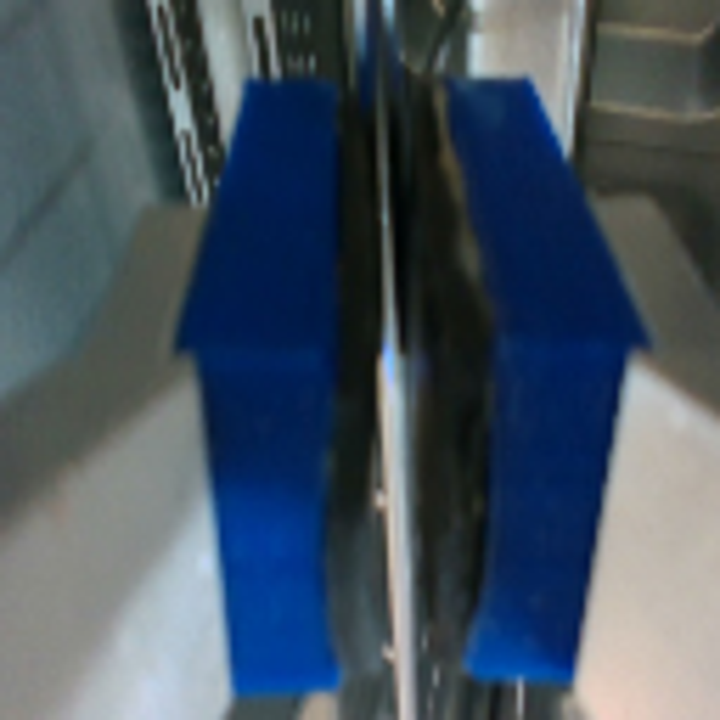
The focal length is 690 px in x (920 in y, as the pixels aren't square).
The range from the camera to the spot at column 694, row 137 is twenty-six centimetres.
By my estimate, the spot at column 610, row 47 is twenty-five centimetres from the camera.
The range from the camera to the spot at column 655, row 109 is twenty-six centimetres.
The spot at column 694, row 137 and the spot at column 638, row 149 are two centimetres apart.
